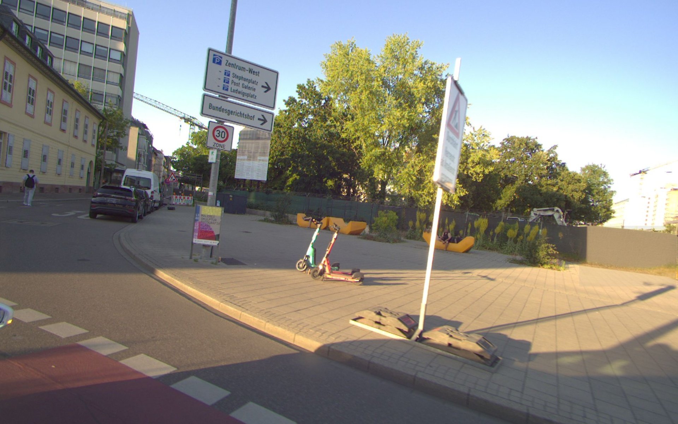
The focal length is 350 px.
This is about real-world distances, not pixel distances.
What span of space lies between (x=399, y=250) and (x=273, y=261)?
932cm

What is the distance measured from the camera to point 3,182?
21.6 meters

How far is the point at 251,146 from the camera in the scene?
130ft

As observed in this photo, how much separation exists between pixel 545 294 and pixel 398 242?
1222 cm

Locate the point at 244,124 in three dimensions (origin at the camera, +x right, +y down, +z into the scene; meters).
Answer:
(-2.33, -2.27, 8.45)

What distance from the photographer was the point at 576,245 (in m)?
22.7

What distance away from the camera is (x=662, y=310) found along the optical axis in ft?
32.4

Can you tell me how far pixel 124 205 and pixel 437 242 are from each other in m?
16.0

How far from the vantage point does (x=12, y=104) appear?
71.9 feet

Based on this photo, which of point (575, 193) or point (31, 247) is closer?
point (31, 247)

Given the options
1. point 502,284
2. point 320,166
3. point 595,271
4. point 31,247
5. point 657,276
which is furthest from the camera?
point 320,166

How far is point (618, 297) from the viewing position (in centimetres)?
1115

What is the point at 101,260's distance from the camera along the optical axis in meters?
7.05

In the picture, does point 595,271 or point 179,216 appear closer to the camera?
point 595,271

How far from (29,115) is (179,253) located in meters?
24.9

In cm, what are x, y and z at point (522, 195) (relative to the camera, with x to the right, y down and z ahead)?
(4009, -542, 7660)

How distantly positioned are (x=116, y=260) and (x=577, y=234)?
25.3m

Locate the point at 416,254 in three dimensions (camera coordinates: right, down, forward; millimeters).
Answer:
(3630, 1494, 16584)

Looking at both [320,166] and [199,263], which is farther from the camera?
[320,166]

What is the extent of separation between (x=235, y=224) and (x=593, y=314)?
18442mm

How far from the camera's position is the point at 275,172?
66.4 metres

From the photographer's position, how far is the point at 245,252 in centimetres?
1024

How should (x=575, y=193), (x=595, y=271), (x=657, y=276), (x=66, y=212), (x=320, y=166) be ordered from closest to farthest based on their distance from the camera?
1. (x=66, y=212)
2. (x=595, y=271)
3. (x=657, y=276)
4. (x=320, y=166)
5. (x=575, y=193)
